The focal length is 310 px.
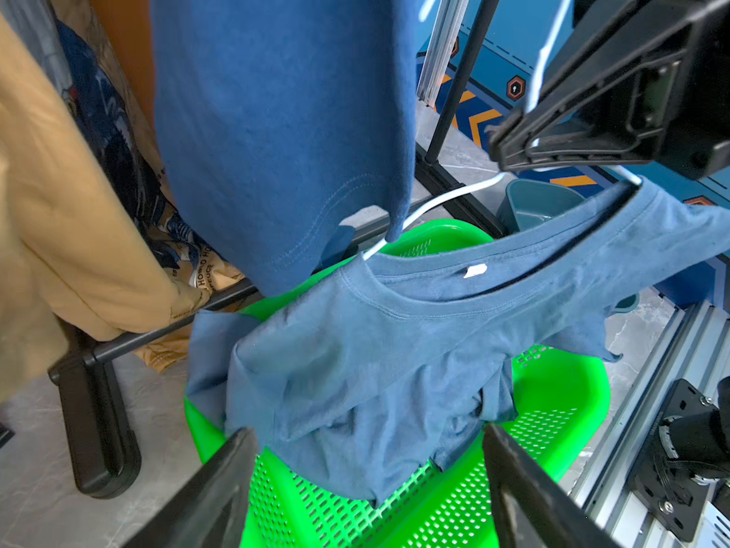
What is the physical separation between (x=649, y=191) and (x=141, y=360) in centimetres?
47.7

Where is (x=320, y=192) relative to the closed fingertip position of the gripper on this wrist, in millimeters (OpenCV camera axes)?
(-24, -86, 51)

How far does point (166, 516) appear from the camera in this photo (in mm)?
63

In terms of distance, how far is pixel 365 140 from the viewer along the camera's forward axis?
0.127 meters

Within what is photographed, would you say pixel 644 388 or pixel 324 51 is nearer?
pixel 324 51

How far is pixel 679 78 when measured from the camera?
12.9 centimetres

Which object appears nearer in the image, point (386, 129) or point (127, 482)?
point (386, 129)

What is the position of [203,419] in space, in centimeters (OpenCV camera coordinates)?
(-12.5, 10.5, 24.3)

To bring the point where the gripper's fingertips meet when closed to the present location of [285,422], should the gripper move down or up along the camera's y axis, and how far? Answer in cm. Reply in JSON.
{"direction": "down", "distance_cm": 7.5}

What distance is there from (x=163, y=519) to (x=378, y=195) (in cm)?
12.9

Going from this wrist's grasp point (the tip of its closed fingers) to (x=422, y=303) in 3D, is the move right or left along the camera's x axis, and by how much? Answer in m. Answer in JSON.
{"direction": "right", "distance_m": 0.037}

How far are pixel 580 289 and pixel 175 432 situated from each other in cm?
39.6

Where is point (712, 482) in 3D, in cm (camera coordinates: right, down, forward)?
(42.3, 23.7, 36.4)

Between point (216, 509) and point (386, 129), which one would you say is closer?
point (216, 509)

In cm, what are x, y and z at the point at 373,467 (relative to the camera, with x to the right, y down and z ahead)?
(0.8, 16.4, 28.0)

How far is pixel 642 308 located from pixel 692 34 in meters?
0.543

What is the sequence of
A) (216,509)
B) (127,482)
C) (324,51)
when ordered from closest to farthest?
(216,509), (324,51), (127,482)

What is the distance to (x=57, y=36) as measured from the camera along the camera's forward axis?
214 millimetres

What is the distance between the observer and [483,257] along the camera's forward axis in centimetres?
21.6

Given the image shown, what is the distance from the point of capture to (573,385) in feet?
1.092

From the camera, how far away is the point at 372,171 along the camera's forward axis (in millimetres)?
139

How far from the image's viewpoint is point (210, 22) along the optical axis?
85 millimetres

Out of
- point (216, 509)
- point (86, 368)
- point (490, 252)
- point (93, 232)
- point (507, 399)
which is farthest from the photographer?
point (507, 399)

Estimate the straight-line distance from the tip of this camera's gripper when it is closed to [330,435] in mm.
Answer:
215

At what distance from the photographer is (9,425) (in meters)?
0.301

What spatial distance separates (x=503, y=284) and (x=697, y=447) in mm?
348
